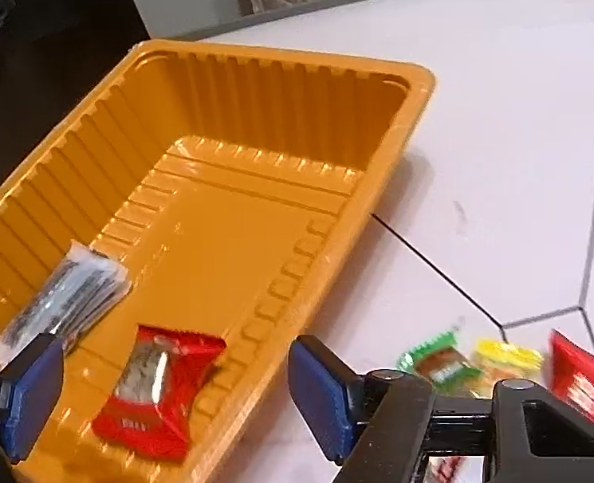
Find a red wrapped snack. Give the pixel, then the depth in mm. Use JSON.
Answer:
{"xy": [158, 390], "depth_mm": 259}

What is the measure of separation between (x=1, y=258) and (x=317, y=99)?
0.697 feet

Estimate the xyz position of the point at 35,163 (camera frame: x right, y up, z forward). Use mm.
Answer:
(-158, 47, 335)

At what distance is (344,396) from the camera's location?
105 mm

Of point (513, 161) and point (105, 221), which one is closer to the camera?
point (513, 161)

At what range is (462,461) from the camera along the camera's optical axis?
24.4 cm

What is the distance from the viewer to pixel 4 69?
7.263 ft

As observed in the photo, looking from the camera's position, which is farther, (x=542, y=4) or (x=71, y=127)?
(x=542, y=4)

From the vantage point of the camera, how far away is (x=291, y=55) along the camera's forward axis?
34.8 centimetres

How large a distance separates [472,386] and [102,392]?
0.187m

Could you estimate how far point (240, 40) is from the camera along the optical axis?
19.77 inches

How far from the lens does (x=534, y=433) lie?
0.087 metres

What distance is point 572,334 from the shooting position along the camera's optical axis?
27.1 cm

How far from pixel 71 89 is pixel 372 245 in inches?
75.58

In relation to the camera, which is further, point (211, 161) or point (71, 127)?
point (211, 161)

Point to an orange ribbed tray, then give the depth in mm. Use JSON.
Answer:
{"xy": [401, 131], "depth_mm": 286}

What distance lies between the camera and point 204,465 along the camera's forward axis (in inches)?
7.76

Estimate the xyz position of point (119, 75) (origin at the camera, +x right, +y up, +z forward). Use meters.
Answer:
(-0.117, 0.112, 0.378)

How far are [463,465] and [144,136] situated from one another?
29.2 cm
